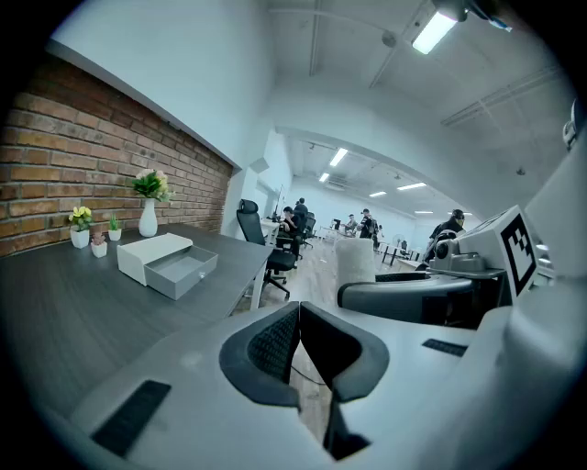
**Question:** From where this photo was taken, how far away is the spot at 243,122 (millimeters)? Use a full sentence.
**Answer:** The spot at 243,122 is at a depth of 1180 millimeters.

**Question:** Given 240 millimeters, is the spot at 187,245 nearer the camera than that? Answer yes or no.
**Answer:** no

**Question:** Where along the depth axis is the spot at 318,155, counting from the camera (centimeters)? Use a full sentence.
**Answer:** The depth of the spot at 318,155 is 387.1 centimeters.

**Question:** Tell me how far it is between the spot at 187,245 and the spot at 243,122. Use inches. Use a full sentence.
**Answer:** A string stretched from the spot at 187,245 to the spot at 243,122 would measure 56.7 inches.

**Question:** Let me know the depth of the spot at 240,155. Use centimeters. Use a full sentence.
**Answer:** Measured from the camera, the spot at 240,155 is 138.6 centimeters away.

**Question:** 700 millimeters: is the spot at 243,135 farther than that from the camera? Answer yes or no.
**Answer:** yes

